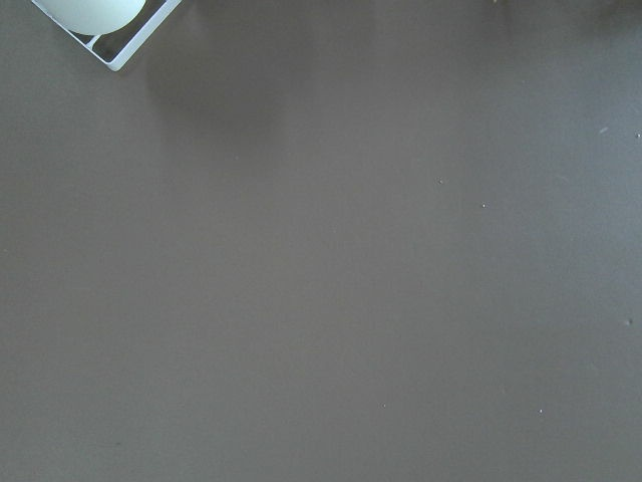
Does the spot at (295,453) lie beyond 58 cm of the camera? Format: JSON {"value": false}
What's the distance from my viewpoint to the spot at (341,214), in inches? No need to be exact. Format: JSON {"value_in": 16}
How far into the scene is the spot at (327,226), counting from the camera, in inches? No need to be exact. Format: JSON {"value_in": 15}
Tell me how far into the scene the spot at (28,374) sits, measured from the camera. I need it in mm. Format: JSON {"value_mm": 378}
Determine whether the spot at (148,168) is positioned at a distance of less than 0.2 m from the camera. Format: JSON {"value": false}
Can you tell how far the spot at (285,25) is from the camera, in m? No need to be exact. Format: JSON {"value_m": 0.40}
